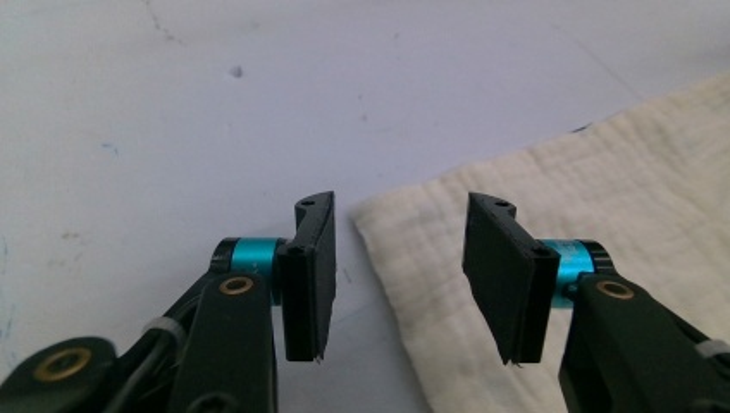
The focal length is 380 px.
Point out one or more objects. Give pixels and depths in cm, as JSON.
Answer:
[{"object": "cloth", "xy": [601, 172], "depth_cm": 17.1}]

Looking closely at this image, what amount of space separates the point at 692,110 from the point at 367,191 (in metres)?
0.200

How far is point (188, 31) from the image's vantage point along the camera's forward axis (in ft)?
0.563

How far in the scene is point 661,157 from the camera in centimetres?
18.4

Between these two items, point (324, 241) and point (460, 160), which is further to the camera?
point (460, 160)

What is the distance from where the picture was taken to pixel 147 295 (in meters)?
0.112

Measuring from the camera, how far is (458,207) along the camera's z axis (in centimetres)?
14.8

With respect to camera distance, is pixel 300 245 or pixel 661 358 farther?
pixel 300 245

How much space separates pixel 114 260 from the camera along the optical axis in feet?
0.377

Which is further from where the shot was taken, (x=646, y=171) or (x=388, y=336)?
(x=646, y=171)

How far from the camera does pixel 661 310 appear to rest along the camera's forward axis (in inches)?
2.48

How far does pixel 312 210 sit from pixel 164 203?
66 millimetres

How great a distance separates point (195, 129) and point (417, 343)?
113mm

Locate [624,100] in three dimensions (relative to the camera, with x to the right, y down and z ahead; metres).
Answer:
(0.141, -0.058, 0.202)

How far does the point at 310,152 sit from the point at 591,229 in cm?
11.9

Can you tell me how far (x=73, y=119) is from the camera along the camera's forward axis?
138mm

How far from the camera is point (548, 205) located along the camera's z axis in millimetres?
156

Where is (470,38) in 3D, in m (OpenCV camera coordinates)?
(0.058, -0.093, 0.206)
